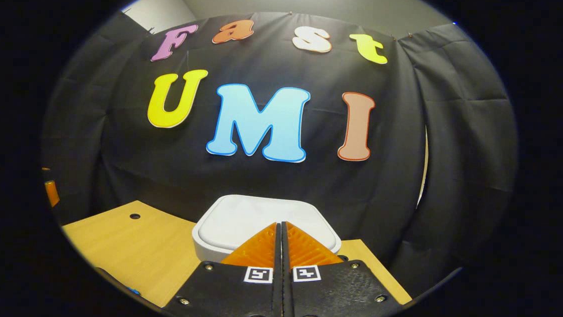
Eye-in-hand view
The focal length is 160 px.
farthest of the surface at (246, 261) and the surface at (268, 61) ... surface at (268, 61)
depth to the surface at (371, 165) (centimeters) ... 57.7
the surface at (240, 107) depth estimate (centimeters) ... 53.0
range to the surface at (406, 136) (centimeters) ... 51.7
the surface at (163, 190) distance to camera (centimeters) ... 56.2
